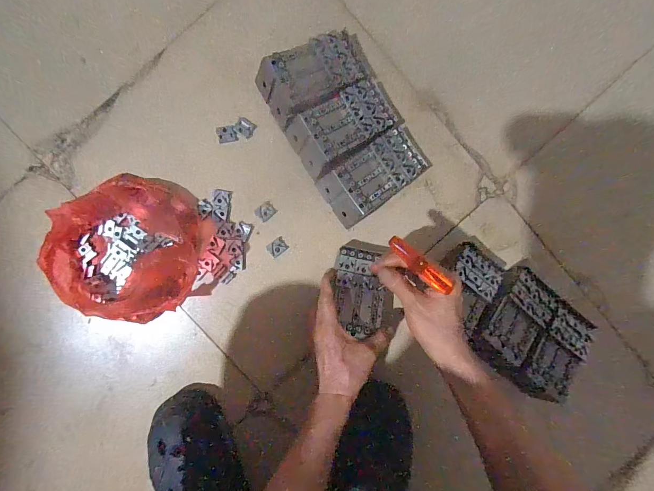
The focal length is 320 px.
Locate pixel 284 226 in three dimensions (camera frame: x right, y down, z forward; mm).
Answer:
(-68, -29, 493)

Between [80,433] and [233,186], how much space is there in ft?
1.45

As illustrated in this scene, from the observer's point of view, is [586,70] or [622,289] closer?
[586,70]

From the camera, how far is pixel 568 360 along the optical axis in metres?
0.49

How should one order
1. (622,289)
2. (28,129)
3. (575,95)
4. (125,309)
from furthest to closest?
(622,289) → (575,95) → (28,129) → (125,309)

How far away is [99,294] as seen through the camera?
463mm

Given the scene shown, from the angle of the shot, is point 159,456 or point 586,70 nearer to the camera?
point 159,456

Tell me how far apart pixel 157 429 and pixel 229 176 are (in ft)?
1.27

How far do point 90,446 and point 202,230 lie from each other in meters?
0.37

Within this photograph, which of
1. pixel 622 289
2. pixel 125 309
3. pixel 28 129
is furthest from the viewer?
pixel 622 289

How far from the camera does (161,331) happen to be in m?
0.48

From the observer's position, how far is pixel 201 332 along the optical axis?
1.609 feet

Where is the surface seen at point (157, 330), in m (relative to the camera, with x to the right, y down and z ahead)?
(-0.261, 0.130, 0.477)

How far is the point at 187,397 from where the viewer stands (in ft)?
1.53

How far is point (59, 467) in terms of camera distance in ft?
1.50

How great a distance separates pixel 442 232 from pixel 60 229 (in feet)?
1.86

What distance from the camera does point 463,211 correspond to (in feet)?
1.69

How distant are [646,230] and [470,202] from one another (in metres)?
0.34

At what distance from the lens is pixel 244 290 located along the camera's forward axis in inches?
19.52

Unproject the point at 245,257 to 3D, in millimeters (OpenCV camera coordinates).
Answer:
(-127, 19, 489)

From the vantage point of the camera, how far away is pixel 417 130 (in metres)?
0.51

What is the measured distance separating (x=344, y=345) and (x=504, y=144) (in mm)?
414

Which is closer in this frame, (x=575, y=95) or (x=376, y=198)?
(x=376, y=198)
